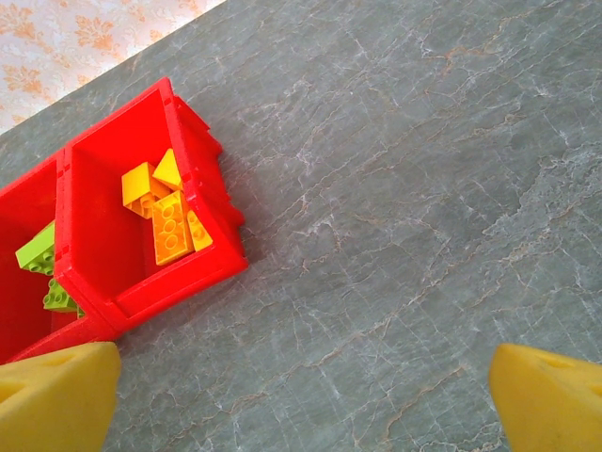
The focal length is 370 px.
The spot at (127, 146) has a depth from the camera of 13.9 inches.
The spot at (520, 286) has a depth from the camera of 8.7 inches.
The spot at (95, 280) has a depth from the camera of 11.0 inches.
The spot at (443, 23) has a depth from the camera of 12.8 inches.
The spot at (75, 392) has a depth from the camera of 3.0 inches.
